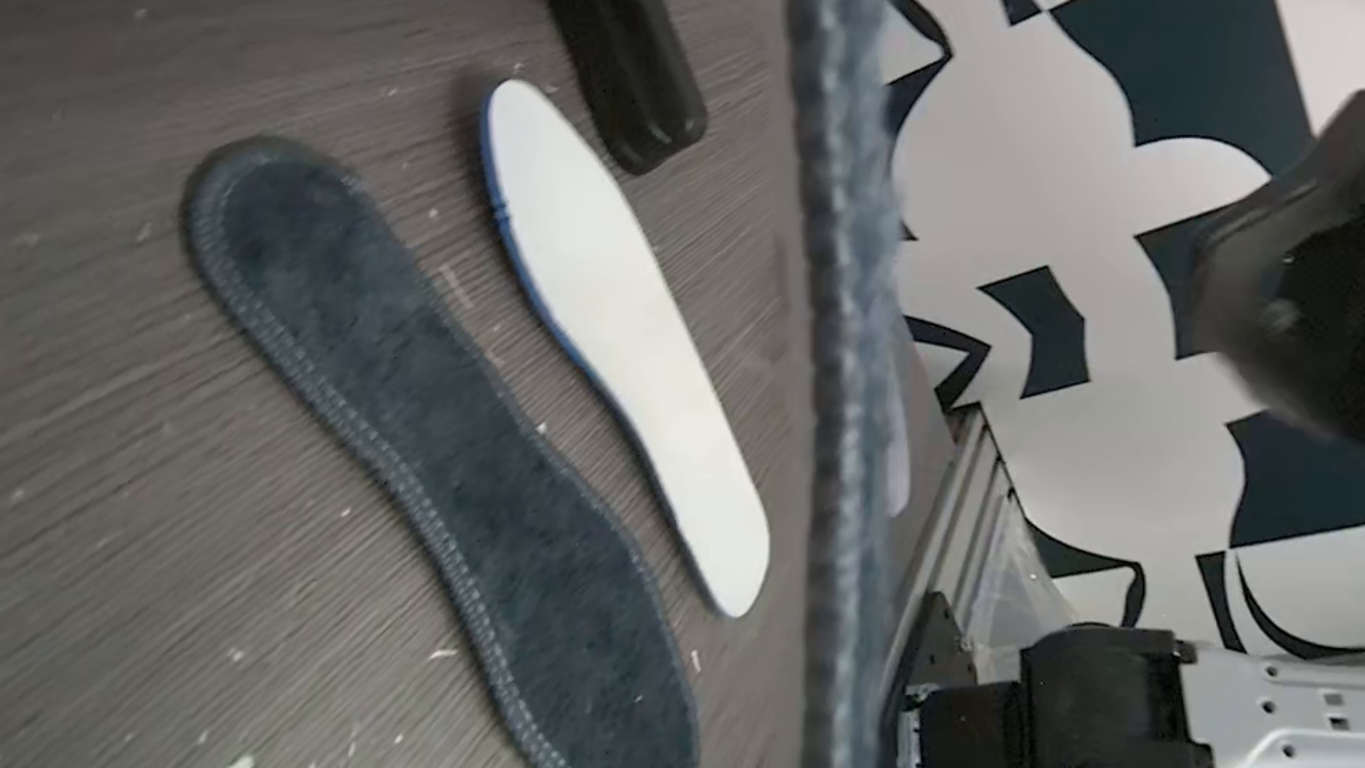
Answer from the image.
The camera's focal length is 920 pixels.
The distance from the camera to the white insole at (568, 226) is 367 millimeters.
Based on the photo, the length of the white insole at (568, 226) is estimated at 230 millimeters.
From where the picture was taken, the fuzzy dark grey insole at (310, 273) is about 266 millimeters away.
